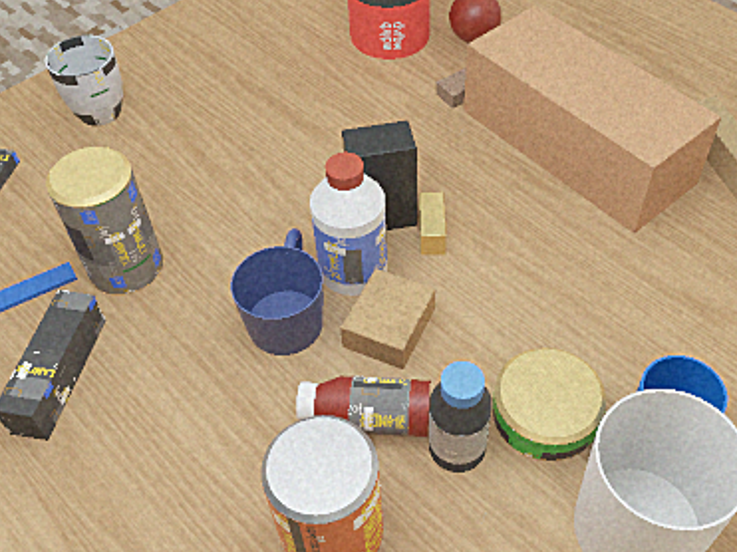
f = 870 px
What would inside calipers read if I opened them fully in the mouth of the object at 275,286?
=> About 72 mm.
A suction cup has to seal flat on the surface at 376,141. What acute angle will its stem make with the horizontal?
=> About 89 deg.
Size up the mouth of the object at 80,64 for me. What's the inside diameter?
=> About 61 mm.
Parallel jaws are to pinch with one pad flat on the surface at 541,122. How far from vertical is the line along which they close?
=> About 90 deg.
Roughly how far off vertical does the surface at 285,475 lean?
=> About 90 deg.
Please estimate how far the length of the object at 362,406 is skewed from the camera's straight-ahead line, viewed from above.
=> About 81 deg.
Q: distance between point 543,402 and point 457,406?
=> About 93 mm.
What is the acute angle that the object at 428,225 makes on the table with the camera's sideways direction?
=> About 90 deg.
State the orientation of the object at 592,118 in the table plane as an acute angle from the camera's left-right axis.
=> About 50 deg.
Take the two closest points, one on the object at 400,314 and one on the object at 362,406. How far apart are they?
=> About 25 mm.
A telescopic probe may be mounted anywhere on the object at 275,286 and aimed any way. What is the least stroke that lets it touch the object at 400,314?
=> About 21 mm.
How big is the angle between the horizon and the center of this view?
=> About 52 deg.
